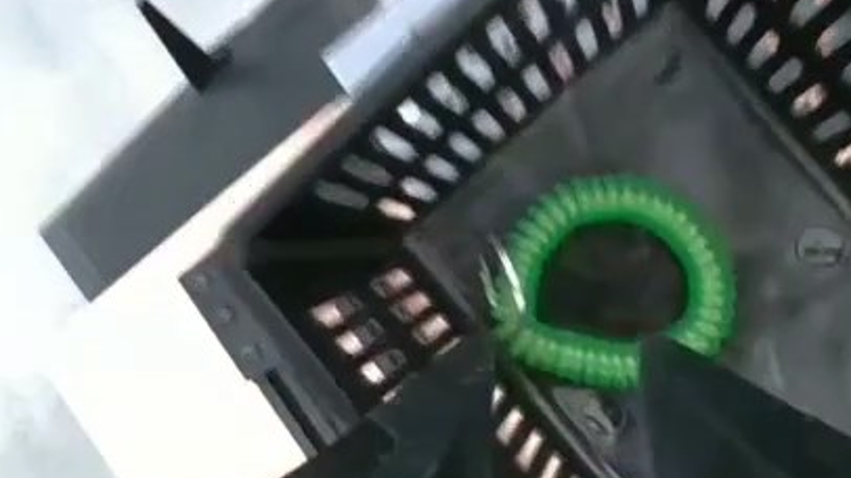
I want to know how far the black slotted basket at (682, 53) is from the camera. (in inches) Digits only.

6.0

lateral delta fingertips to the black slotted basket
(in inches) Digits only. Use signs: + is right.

1.1

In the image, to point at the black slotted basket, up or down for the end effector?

up

